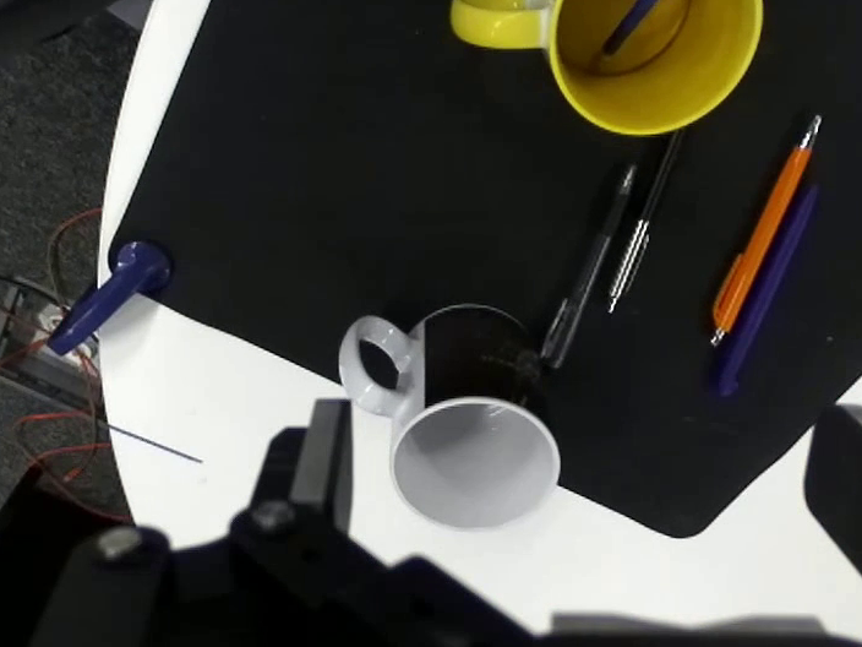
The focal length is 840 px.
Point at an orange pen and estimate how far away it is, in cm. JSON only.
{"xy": [748, 262], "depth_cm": 46.7}
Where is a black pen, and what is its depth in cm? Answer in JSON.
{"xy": [563, 330], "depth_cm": 49.5}
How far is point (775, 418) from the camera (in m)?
0.530
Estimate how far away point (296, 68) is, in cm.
43.2
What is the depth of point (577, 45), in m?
0.412
